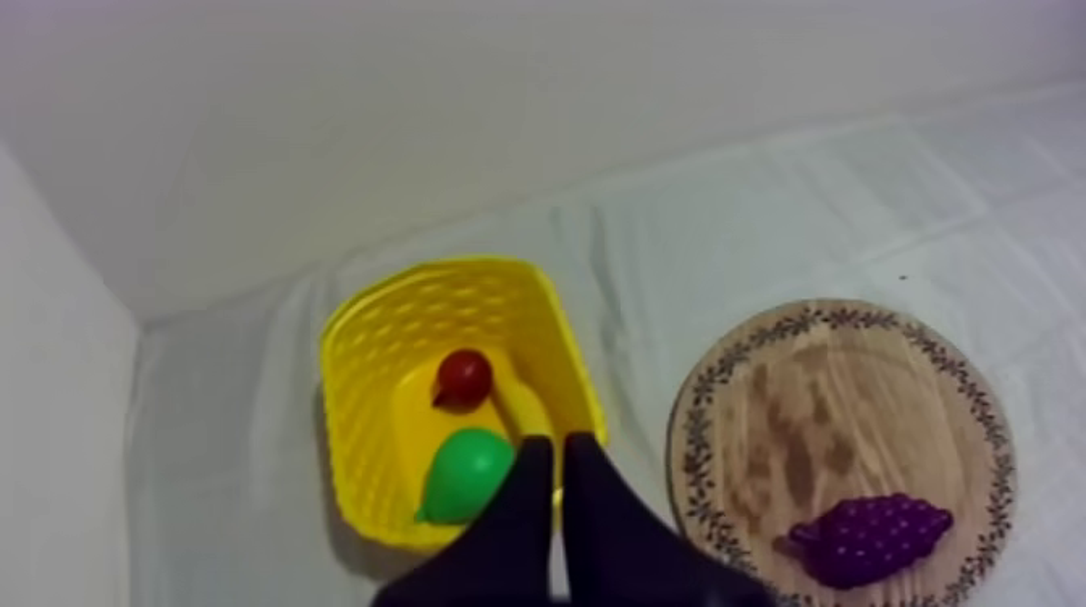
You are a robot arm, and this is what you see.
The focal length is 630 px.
The vector from the yellow banana near (522, 409) to the pear near (469, 473) has a length of 4 inches.
For the red fruit, the width is 2 inches.
Weighing the red fruit against the grapes for camera distance, the nearer is the grapes.
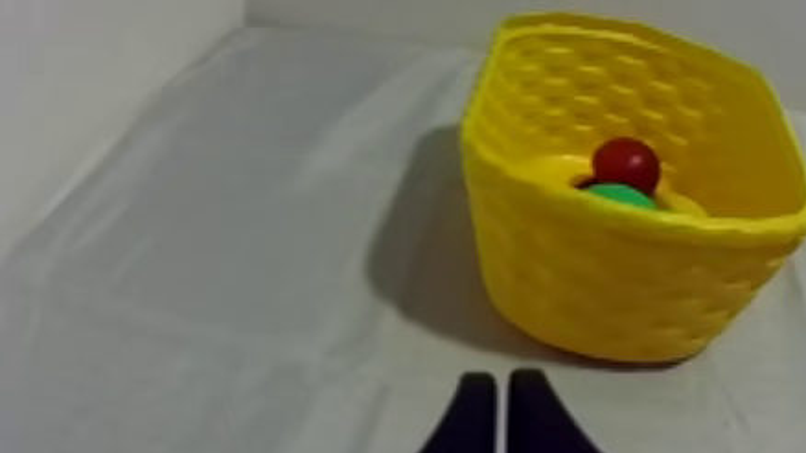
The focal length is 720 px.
For the basket, the width is 6 inches.
